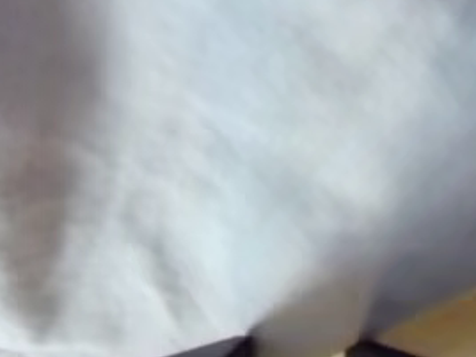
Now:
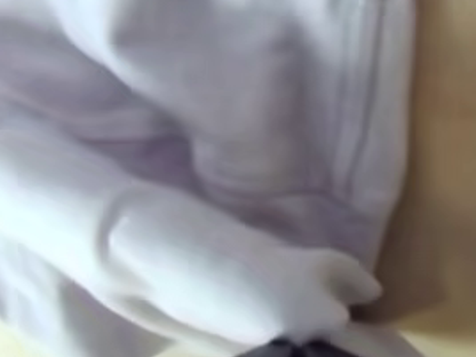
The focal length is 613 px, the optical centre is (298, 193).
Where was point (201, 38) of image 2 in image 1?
out of view
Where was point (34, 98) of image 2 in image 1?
out of view
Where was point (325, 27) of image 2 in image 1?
out of view
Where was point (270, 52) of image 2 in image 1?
out of view
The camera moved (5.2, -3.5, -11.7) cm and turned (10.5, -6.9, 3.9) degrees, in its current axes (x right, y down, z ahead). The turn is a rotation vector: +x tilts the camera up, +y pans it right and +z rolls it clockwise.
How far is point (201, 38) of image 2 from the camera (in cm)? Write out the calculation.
Match in image 1: out of view, so can't triangulate
Depth by eye ≈ 15.4 cm
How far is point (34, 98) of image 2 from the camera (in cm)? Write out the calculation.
Match in image 1: out of view, so can't triangulate
Depth by eye ≈ 17.1 cm
